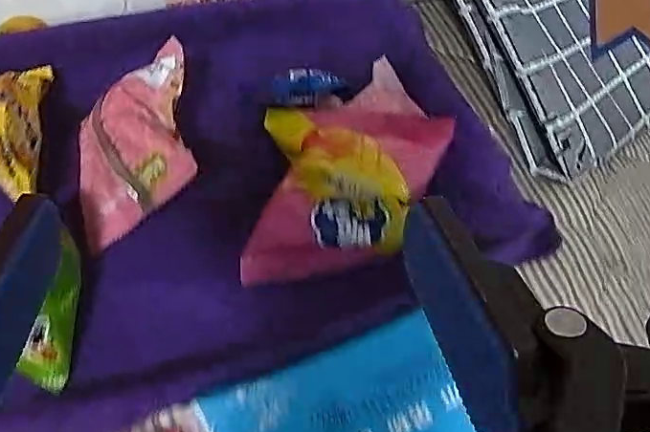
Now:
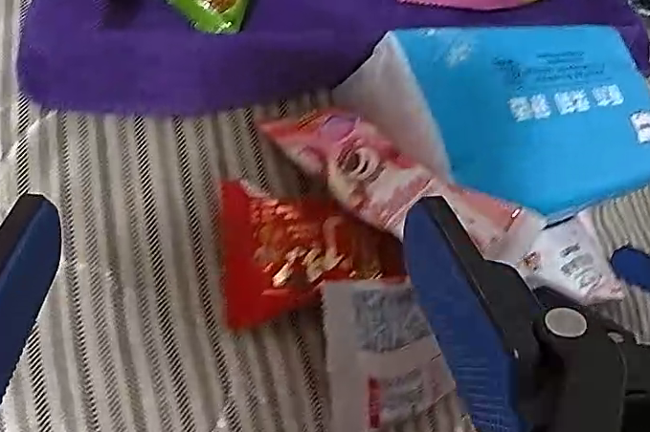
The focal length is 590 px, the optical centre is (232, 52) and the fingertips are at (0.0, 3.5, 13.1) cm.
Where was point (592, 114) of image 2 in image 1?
[433, 424]
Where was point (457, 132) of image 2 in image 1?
out of view
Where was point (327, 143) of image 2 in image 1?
out of view
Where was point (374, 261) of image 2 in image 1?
out of view
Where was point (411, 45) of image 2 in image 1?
[218, 420]
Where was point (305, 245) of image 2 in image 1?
out of view
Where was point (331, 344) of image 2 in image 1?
out of view
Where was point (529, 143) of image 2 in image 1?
out of view
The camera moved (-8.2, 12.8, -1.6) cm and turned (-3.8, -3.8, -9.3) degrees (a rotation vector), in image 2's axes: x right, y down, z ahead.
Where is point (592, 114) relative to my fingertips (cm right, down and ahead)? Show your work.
In image 1: (433, 424)
Lens distortion: too large to triangulate
Depth by eye: about 22.0 cm
Right of the camera: about 15.6 cm
Down from the camera: about 2.7 cm
Offset = (right, down, depth) - fingertips = (15.6, 2.7, 22.0) - (0.0, 3.5, 13.1) = (15.6, -0.8, 8.9) cm
Is that point where the fingertips would close? no
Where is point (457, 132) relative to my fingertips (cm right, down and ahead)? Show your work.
In image 1: out of view, so can't triangulate
Depth by eye: about 19.8 cm
Right of the camera: about 8.0 cm
Down from the camera: about 2.8 cm
Offset = (right, down, depth) - fingertips = (8.0, 2.8, 19.8) - (0.0, 3.5, 13.1) = (8.0, -0.7, 6.7) cm
Is that point where the fingertips would close? no
